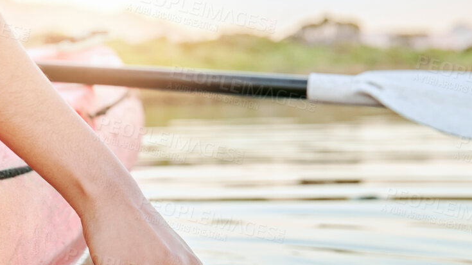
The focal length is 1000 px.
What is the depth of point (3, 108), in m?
0.729
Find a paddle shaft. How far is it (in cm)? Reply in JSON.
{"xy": [181, 78], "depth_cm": 132.8}
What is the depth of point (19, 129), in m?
0.730
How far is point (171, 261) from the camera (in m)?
0.696
